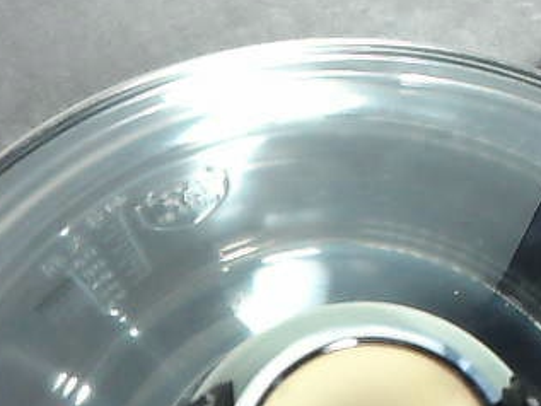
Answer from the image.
For this image, is the spot at pixel (169,21) less than 600 millimetres away from the camera?
(A) Yes
(B) No
(A) Yes
What distance is the spot at pixel (31,379) from the camera at?
(A) 57 millimetres
(B) 204 millimetres
(C) 108 millimetres
(D) 30 millimetres
(B) 204 millimetres
i need the depth for the spot at pixel (477,205)
(A) 335 millimetres
(B) 202 millimetres
(C) 121 millimetres
(D) 73 millimetres
(B) 202 millimetres
The spot at pixel (477,205) is how far from the spot at pixel (169,21)?
(A) 338 millimetres
(B) 147 millimetres
(C) 223 millimetres
(C) 223 millimetres
Estimate the distance from the camera to the spot at pixel (156,101).
(A) 64 millimetres
(B) 197 millimetres
(C) 112 millimetres
(B) 197 millimetres
Taking 100 millimetres as the threshold, is the spot at pixel (427,92) beyond it from the camera?
(A) Yes
(B) No
(A) Yes
How far into the scene is the spot at pixel (425,60), counting from the camera?
(A) 195 millimetres
(B) 498 millimetres
(C) 312 millimetres
(A) 195 millimetres
100 millimetres: is the spot at pixel (48,227) farther than that from the camera?
(A) Yes
(B) No
(A) Yes
